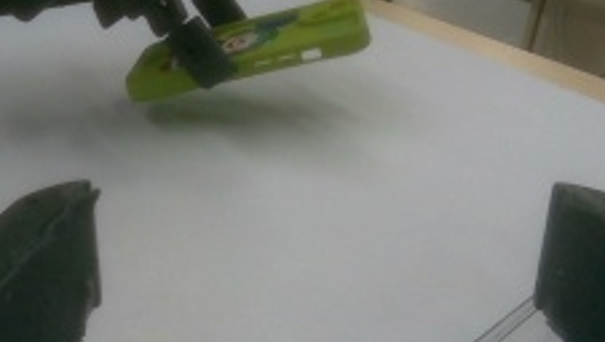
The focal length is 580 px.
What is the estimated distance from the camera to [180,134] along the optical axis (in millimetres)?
367

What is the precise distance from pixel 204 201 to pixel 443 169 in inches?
5.60

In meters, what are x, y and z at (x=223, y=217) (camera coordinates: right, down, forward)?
(-0.041, 0.024, 0.298)

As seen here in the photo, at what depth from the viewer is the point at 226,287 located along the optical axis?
0.256 m

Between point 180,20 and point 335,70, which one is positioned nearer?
point 180,20

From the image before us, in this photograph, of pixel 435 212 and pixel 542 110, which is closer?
pixel 435 212

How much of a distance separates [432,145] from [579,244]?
0.285m

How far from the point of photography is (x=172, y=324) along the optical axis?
0.235 metres

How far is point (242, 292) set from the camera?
0.253 metres

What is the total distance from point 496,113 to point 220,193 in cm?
21.1

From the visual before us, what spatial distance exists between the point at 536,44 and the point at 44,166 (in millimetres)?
1757

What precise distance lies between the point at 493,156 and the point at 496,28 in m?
1.702

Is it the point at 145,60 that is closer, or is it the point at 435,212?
the point at 435,212

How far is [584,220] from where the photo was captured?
91 mm

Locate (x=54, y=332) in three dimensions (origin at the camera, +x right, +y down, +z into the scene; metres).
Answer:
(-0.033, 0.022, 0.076)

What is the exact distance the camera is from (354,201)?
317 millimetres

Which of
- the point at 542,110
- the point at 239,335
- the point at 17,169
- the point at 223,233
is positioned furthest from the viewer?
the point at 542,110

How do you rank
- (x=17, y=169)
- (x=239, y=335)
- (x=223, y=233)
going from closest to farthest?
(x=239, y=335) < (x=223, y=233) < (x=17, y=169)

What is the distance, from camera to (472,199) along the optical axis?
32.5 cm

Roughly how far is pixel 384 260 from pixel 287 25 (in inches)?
6.53

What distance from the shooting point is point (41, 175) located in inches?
12.61

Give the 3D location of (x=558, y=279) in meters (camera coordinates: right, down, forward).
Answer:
(0.042, 0.018, 0.097)

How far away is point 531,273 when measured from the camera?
10.86 inches
